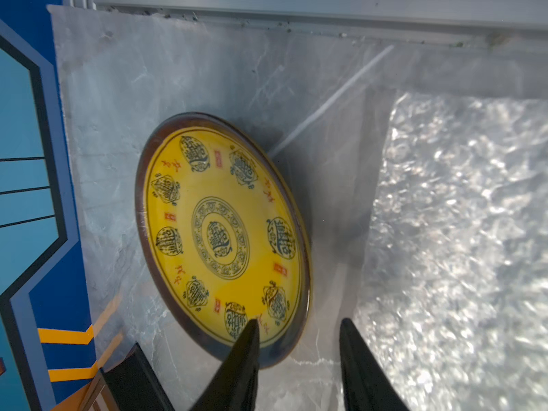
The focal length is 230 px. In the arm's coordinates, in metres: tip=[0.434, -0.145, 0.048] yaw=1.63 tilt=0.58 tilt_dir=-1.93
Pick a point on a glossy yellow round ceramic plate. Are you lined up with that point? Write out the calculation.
Glossy yellow round ceramic plate: at (223, 227)
Where the gripper would land: (335, 288)
Gap right in the picture ≈ -0.075 m
Gap up in the picture ≈ 0.020 m
Picture right, in the arm's axes = (cos(yaw), sin(yaw)) = (cos(1.63), sin(1.63)) = (-0.059, 0.998)
Picture up, in the arm's axes = (-sin(yaw), cos(yaw)) = (-0.998, -0.059)
Move = gap right × picture right + gap up × picture up = -0.075 × (-0.059, 0.998) + 0.020 × (-0.998, -0.059) = (-0.016, -0.076) m
Goal = tip + move = (0.434, -0.145) + (-0.016, -0.076) = (0.418, -0.221) m
Length of the move = √((-0.016)² + (-0.076)²) = 0.078 m
Lined up (within 0.02 m)? 0.078 ≥ 0.02, so no
